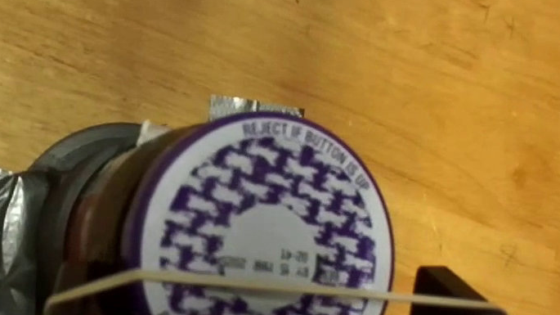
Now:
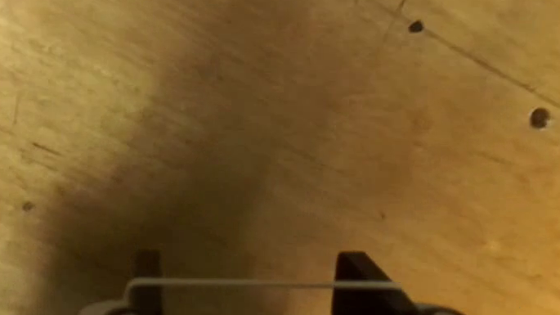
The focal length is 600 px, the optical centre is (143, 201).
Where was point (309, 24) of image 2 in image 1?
out of view
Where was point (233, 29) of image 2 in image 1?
out of view
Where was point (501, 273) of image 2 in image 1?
[403, 44]
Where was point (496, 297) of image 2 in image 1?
[403, 65]
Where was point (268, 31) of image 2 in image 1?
out of view
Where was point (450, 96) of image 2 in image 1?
out of view
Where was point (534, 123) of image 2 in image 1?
out of view
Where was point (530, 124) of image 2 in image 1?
out of view
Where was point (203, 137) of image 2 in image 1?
out of view
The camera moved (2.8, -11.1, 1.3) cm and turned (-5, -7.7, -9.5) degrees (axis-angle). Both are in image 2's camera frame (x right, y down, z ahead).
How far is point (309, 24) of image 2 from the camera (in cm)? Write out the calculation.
Match in image 1: out of view, so can't triangulate
Depth by eye ~ 24.6 cm
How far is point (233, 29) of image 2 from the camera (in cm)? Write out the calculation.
Match in image 1: out of view, so can't triangulate
Depth by eye ~ 24.1 cm
